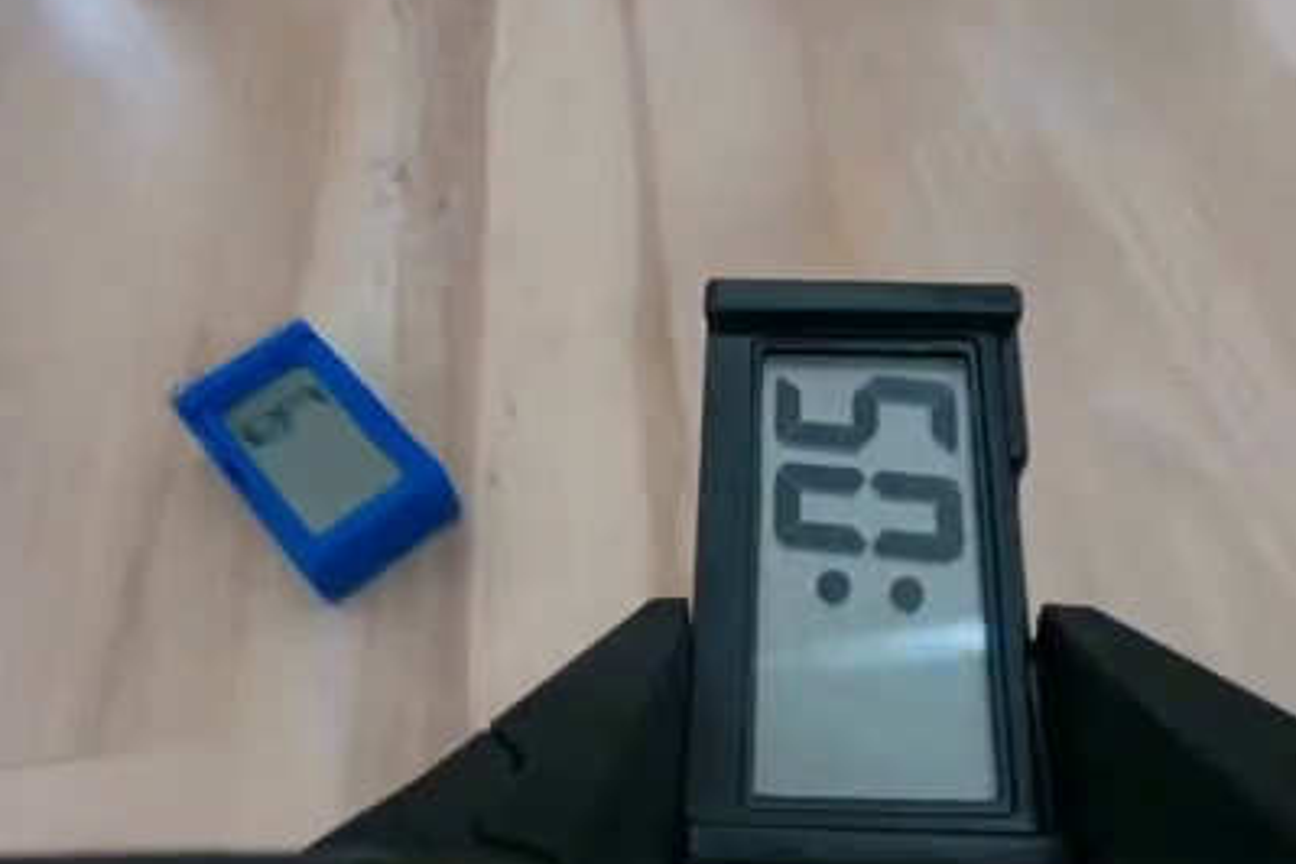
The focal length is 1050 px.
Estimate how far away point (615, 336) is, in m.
0.255
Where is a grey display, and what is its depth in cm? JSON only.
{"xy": [868, 654], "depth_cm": 9.2}
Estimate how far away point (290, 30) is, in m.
0.336
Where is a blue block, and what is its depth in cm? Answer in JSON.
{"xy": [342, 482], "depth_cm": 21.7}
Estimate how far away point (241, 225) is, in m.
0.284
